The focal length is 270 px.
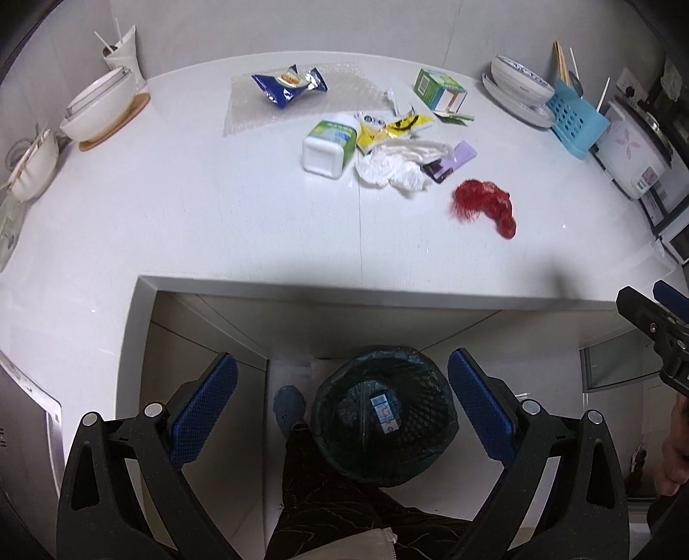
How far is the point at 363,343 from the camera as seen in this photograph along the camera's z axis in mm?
510

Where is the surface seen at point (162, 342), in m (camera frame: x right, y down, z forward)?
(-0.222, 0.073, 0.268)

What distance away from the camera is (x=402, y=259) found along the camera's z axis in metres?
0.22

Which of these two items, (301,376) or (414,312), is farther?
(301,376)

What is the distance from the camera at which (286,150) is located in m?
0.26

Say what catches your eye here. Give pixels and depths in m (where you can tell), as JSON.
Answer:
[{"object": "red mesh net", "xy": [484, 206]}, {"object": "blue snack bag", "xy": [288, 84], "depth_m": 0.262}, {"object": "green-white carton", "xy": [439, 88], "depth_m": 0.289}, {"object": "yellow wrapper", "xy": [396, 127], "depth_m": 0.253}, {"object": "white counter", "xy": [215, 224], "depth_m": 0.218}, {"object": "dark liner", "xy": [383, 418], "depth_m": 0.625}]

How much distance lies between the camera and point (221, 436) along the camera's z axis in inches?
17.49

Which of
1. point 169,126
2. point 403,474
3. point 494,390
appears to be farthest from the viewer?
point 403,474

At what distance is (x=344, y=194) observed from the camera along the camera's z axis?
0.783 feet

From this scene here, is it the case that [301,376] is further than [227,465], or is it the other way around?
[301,376]

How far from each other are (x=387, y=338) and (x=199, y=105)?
0.51m

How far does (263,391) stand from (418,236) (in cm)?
79.1

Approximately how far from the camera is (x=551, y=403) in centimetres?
93.4

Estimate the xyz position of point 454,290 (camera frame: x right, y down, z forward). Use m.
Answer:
(0.095, 0.006, 0.209)

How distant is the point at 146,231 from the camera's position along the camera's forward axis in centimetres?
21.1

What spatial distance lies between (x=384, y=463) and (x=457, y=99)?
26.77 inches

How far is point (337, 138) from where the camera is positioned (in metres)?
0.21

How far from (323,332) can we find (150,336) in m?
0.27
